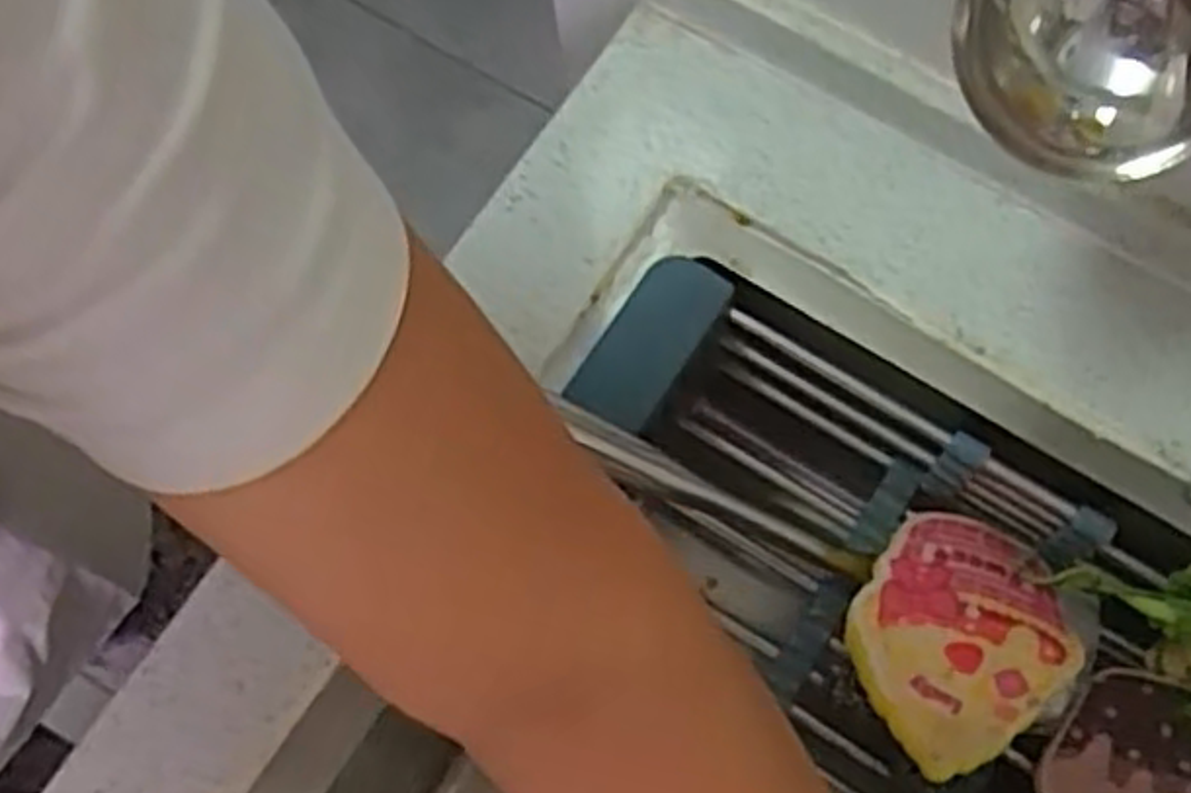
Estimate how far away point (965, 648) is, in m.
0.502
